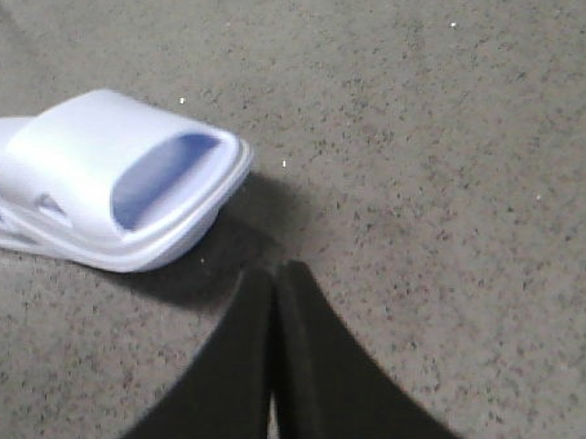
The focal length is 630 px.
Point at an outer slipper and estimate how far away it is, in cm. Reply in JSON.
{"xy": [109, 181], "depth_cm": 29.5}
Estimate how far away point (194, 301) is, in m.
0.34
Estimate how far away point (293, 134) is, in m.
0.42
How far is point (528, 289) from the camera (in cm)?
29.3
